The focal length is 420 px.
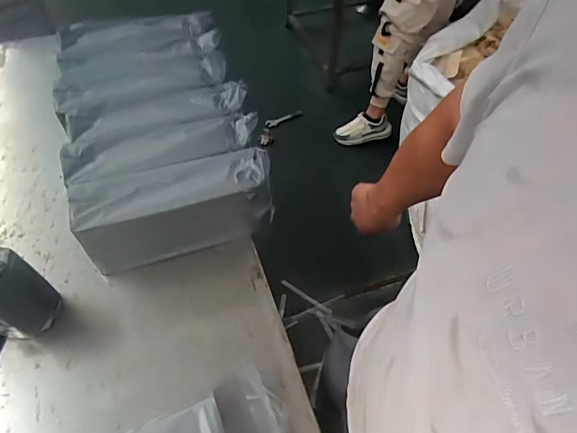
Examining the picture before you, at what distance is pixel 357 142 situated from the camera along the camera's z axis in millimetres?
2137

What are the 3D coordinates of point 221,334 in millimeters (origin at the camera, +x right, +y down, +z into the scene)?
(-104, 181, 641)

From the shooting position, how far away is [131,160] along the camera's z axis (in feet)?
2.210

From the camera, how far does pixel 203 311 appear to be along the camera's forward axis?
2.160 ft

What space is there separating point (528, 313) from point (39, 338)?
0.687 metres

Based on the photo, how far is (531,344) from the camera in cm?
21.0

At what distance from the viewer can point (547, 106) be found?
0.735 ft

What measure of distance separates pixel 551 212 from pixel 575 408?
9.2 centimetres

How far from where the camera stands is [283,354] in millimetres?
635

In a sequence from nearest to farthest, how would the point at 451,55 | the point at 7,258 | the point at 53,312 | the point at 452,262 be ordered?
1. the point at 452,262
2. the point at 7,258
3. the point at 53,312
4. the point at 451,55

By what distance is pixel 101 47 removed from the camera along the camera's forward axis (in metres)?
0.841

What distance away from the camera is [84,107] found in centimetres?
73.6

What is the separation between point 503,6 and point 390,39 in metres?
0.580

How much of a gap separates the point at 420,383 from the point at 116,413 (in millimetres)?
473

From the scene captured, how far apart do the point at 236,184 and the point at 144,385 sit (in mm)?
325

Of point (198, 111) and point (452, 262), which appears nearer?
point (452, 262)

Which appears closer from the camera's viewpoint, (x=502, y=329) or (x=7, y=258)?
(x=502, y=329)

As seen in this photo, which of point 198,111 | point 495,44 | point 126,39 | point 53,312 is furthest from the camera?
point 495,44

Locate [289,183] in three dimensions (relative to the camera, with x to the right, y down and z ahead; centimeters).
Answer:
(0.6, -16.8, 213.1)

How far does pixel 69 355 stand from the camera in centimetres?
63.3

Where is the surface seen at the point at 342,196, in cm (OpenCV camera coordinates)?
(28.1, -10.4, 218.0)

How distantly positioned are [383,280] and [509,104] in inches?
59.79

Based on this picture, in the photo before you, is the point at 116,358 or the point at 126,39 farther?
the point at 126,39
